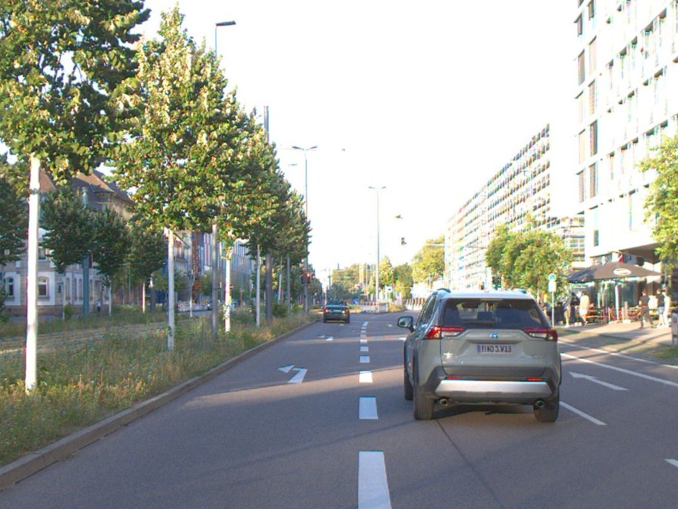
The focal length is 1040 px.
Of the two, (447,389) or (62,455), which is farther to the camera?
(447,389)

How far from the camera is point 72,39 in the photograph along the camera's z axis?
42.2 feet

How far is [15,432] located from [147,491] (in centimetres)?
194

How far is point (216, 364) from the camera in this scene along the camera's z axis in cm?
2122

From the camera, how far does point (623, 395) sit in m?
17.0

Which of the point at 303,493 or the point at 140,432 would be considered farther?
the point at 140,432

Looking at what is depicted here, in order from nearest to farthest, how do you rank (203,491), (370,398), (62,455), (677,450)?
1. (203,491)
2. (62,455)
3. (677,450)
4. (370,398)

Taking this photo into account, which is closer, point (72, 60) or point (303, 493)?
point (303, 493)

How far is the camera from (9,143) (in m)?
13.3

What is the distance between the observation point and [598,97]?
8032 centimetres

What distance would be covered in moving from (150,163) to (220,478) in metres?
14.8

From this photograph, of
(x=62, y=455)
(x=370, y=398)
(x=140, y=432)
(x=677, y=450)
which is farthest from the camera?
(x=370, y=398)

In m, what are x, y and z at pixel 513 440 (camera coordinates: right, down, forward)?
(1.90, 1.93, 11.27)

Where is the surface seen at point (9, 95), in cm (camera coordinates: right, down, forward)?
(-417, -191, 1310)

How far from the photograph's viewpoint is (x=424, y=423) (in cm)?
1276

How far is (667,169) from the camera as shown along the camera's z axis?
100ft

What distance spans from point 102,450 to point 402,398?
260 inches

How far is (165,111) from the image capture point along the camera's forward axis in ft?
72.8

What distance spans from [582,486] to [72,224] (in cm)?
4695

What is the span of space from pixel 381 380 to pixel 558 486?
10.8 metres

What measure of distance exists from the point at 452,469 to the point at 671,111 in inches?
1938

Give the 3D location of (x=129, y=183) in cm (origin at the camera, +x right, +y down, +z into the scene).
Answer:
(-464, -148, 2287)

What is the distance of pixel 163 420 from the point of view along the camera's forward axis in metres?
12.7
